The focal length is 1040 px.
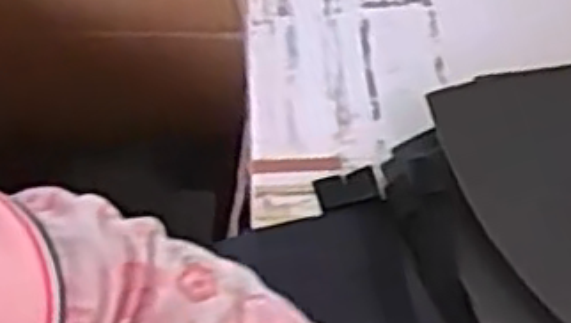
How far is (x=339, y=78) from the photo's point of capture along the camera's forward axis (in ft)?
2.506

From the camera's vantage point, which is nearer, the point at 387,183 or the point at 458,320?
the point at 458,320

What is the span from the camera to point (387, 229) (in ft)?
2.194

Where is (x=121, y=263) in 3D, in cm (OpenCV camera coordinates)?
(-6.3, 3.9, 40.2)

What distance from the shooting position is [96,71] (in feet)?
4.135

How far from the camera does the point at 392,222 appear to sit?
0.672 metres

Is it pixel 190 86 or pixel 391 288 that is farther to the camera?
pixel 190 86

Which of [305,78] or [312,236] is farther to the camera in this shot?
[305,78]

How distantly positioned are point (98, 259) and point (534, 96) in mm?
403

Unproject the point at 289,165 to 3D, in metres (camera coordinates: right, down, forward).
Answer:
(0.003, 0.003, 0.718)

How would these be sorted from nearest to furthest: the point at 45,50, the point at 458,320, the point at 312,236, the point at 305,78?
the point at 458,320
the point at 312,236
the point at 305,78
the point at 45,50

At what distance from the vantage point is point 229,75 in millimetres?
1274

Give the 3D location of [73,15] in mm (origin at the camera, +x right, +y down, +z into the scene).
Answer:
(-246, -170, 1207)

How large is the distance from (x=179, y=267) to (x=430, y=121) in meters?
0.352

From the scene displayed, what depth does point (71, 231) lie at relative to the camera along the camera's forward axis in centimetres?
39.1

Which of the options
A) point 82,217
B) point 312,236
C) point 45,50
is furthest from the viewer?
point 45,50

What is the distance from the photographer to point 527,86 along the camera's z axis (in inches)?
28.03

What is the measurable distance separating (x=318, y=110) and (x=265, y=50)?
0.233 feet

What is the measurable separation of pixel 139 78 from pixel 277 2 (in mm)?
492

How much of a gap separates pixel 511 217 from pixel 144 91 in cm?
71.5

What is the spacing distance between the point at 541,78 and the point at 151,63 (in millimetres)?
646

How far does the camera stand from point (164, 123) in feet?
4.267

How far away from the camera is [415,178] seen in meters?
0.689
